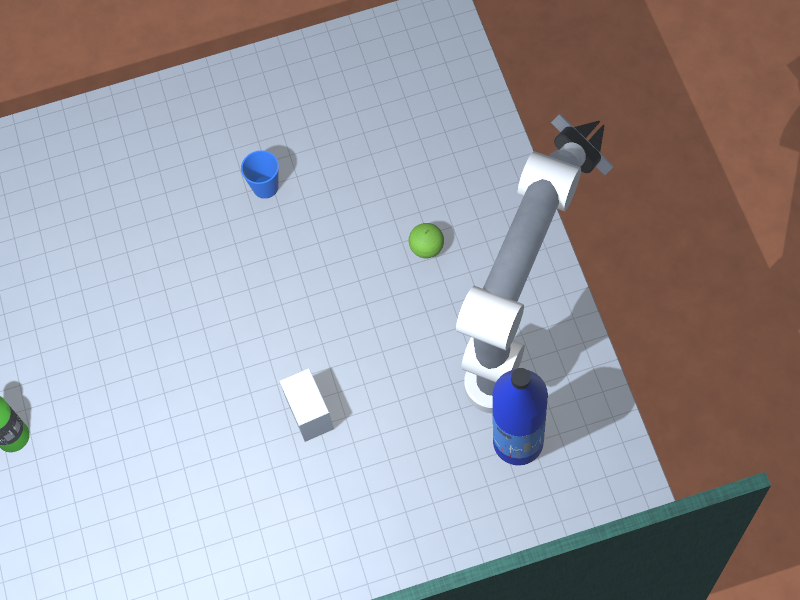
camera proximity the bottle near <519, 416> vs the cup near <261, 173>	The bottle
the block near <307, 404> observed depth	2.6 m
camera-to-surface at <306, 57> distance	3.0 m
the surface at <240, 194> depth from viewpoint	2.8 m
